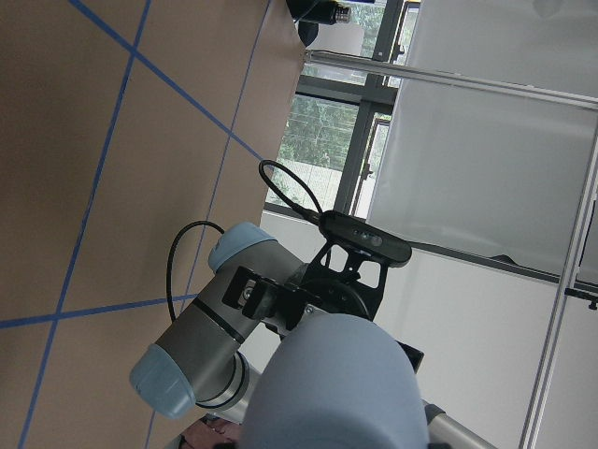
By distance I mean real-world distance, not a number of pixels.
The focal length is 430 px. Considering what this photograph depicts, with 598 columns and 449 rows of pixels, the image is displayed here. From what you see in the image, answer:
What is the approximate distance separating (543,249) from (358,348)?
2.71 m

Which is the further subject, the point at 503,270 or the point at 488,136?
the point at 488,136

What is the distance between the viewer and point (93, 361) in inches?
29.05

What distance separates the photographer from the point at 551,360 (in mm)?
1201

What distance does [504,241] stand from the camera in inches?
99.59

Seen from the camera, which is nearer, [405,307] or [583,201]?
[583,201]

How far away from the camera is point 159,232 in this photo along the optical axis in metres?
0.83

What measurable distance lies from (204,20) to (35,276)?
0.53 metres

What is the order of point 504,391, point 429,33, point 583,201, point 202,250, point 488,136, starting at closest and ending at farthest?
point 202,250, point 583,201, point 504,391, point 488,136, point 429,33

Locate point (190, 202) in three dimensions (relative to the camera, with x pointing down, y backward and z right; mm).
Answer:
(-51, -925, -232)

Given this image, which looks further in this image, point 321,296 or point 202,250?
point 202,250

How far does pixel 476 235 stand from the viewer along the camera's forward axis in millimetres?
2557

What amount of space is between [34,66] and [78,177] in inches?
6.13

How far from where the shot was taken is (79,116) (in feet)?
1.87

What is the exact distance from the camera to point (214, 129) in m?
0.95

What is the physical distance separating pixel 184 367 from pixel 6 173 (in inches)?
11.77

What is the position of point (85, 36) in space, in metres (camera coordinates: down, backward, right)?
(-0.239, -0.543, -0.268)

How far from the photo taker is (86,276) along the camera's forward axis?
2.181ft

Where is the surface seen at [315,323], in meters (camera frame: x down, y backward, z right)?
(0.041, -0.183, 0.007)

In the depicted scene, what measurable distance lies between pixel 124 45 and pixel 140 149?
16.4 cm

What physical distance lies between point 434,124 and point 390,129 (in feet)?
0.85

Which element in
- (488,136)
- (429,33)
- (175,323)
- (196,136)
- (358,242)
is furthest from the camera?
(429,33)

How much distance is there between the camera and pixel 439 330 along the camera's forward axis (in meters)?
2.32
